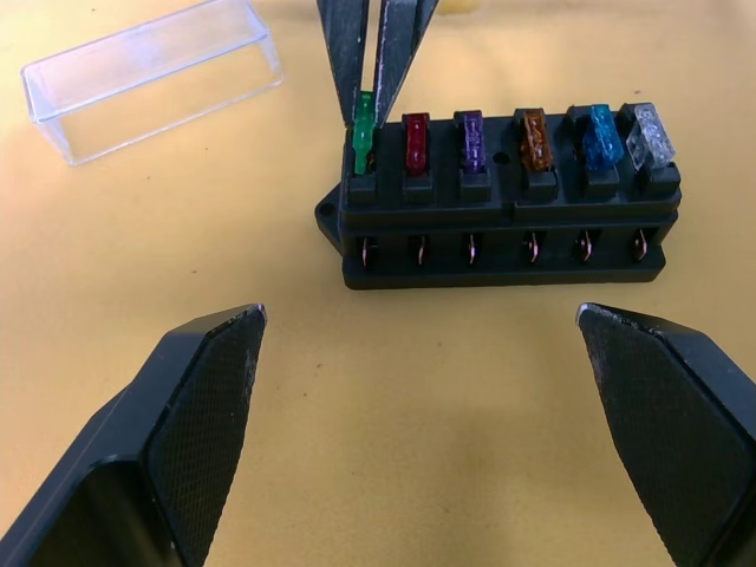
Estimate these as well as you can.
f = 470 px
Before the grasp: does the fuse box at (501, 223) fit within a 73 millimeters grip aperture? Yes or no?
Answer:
Yes.
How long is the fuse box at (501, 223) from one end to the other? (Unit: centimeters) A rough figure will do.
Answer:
~10 centimeters.
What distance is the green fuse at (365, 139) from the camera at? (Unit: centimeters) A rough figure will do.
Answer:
~13 centimeters.
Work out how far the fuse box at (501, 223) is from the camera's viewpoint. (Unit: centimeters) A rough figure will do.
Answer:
~13 centimeters.
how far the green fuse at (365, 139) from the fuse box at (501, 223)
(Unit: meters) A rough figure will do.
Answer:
~0.04 meters.
